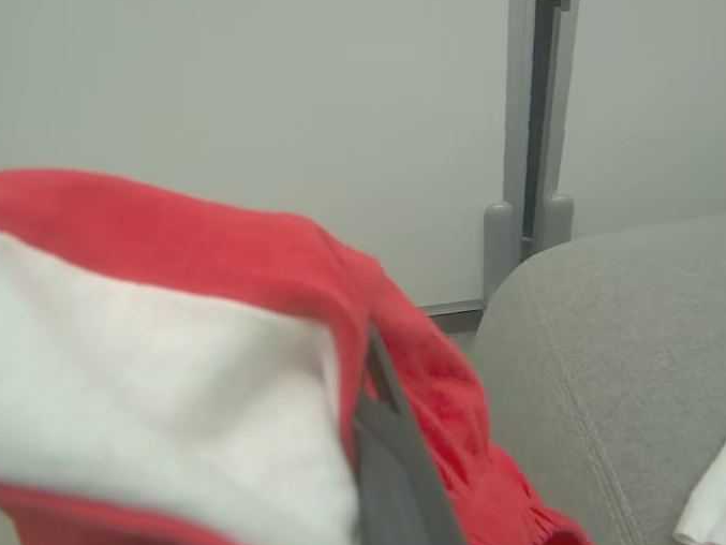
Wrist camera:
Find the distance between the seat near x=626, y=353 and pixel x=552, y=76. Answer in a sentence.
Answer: The seat near x=626, y=353 and pixel x=552, y=76 are 43.3 cm apart.
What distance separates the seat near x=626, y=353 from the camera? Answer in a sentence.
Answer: The z-distance from the camera to the seat near x=626, y=353 is 31.8 cm.
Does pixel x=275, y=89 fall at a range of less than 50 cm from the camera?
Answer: No
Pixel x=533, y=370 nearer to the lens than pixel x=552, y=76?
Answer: Yes
